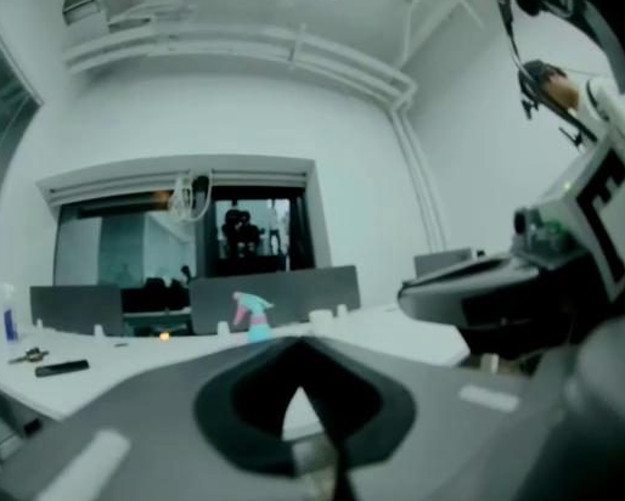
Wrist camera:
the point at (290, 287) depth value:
0.82m.
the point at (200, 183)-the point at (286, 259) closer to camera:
The point at (200, 183).
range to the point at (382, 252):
1.29m.
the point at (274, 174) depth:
1.27m.
